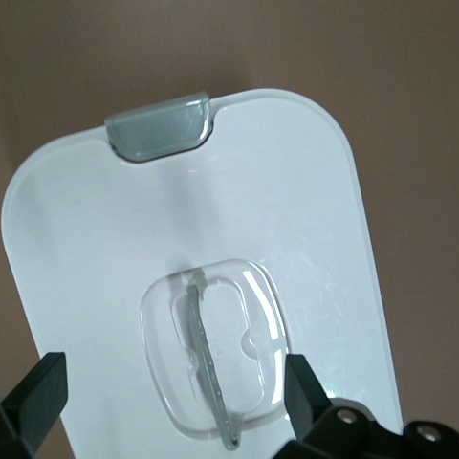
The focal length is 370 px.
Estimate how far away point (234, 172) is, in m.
0.235
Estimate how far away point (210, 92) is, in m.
0.376
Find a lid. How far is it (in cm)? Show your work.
Position in the image: (175, 272)
Opposite edges: (27, 317), (370, 248)
Size in pixels = √((370 − 27)² + (317 − 248)²) = 350 px
Physical size ≈ 23.5 cm
Depth = focal length × physical size ÷ size in pixels = 370 × 23.5 ÷ 350 = 24.8 cm
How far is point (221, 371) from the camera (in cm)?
26.0
